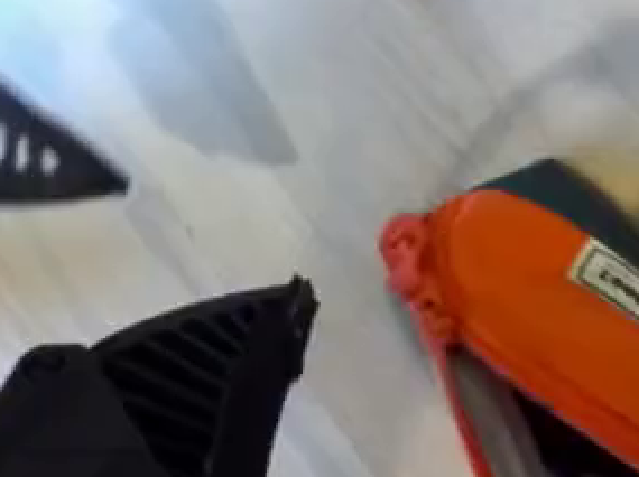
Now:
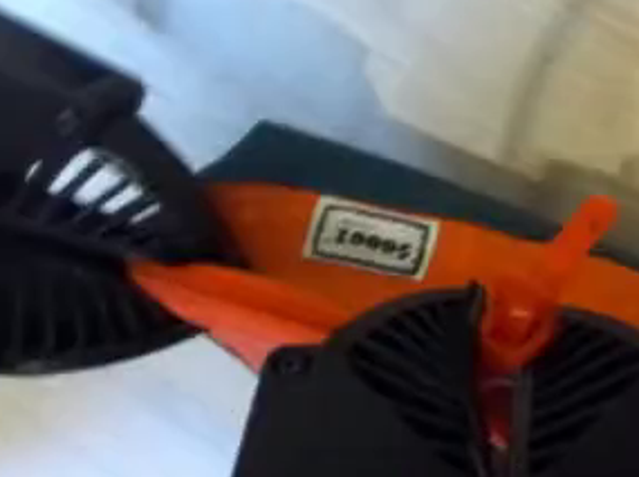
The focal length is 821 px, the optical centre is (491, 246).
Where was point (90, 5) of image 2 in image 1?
out of view
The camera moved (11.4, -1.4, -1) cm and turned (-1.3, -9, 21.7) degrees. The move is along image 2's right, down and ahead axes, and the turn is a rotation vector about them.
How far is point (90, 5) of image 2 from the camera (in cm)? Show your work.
Same point in image 1: out of view, so can't triangulate
Depth by eye ~ 31.8 cm
